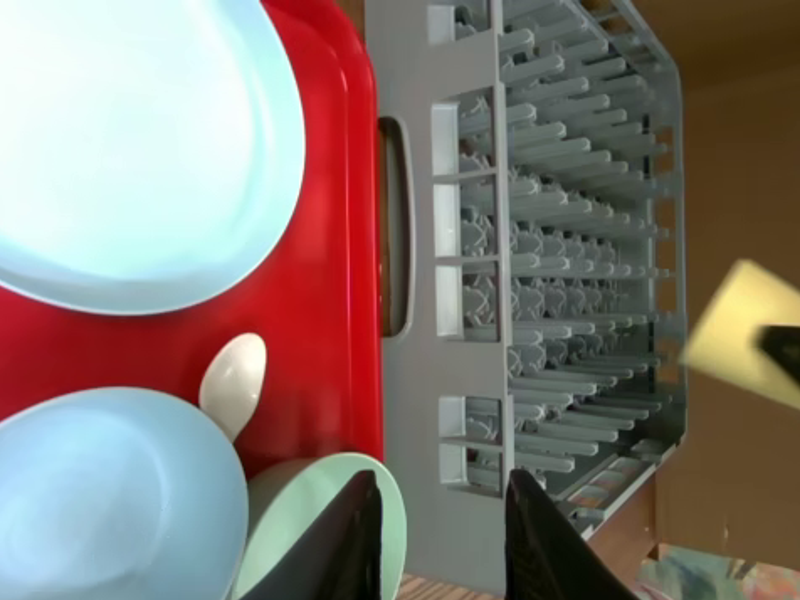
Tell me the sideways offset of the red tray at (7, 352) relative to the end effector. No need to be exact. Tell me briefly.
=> Best guess: 7 inches to the left.
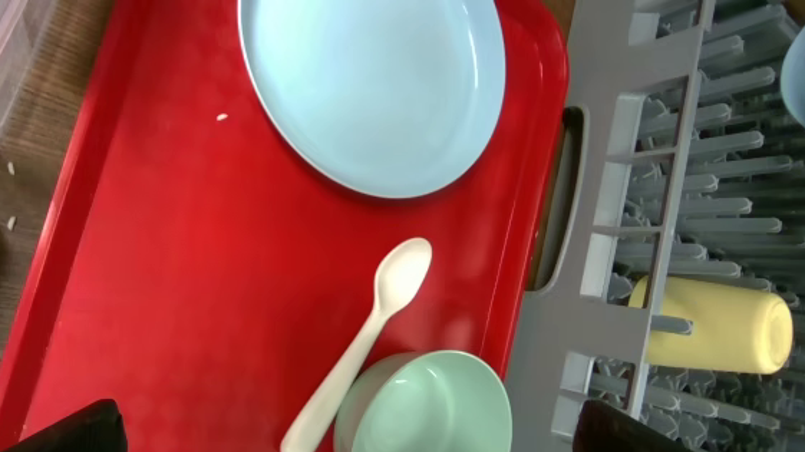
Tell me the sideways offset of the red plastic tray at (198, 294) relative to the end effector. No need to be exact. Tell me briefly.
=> Best guess: 3 inches to the left.
